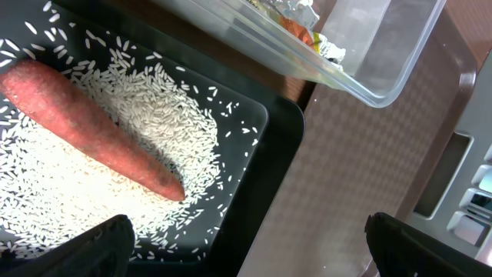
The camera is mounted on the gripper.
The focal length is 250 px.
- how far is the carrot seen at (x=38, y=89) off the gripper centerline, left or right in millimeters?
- 105 mm to the left
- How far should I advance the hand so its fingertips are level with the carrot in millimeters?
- 53 mm
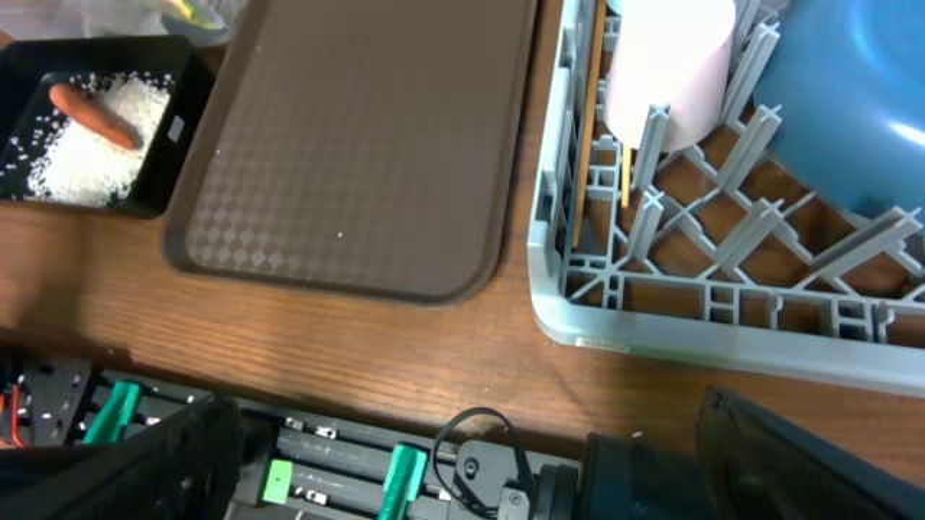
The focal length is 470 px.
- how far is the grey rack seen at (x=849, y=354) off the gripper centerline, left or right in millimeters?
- 206 mm to the right
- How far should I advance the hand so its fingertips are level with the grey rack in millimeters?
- 132 mm
